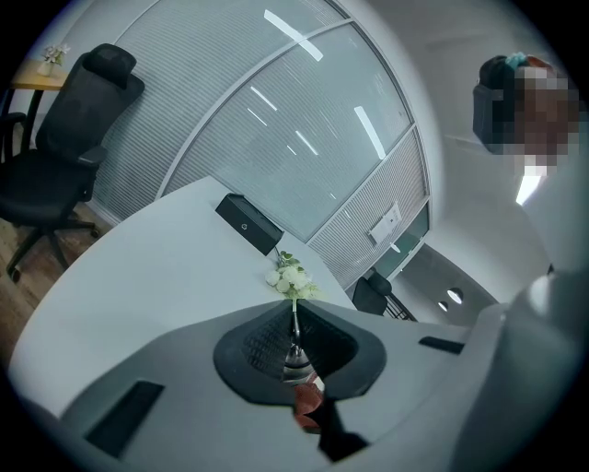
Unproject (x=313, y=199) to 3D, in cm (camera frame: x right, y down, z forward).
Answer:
(14.9, -24.2, 100.6)

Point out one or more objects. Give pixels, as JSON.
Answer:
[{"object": "black office chair", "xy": [63, 156]}]

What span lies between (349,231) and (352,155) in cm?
68.7

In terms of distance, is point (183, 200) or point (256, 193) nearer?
point (183, 200)

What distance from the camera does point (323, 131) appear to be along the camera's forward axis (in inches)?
30.88

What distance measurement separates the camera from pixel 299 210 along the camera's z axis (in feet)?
3.33

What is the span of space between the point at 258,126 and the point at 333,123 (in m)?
0.50

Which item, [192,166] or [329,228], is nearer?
[192,166]

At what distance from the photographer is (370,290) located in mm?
1027

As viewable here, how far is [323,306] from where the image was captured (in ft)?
0.30

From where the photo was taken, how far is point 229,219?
0.45 meters

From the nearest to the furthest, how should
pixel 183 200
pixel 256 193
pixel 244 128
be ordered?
pixel 183 200
pixel 244 128
pixel 256 193

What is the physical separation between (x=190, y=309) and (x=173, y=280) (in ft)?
0.17

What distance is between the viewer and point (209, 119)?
1.855ft

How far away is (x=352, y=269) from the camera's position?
1.61 metres

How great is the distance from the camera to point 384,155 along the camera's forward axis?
997 mm

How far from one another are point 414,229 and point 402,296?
4.743ft

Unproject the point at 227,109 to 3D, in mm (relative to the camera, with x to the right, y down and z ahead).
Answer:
(-362, -682, 576)
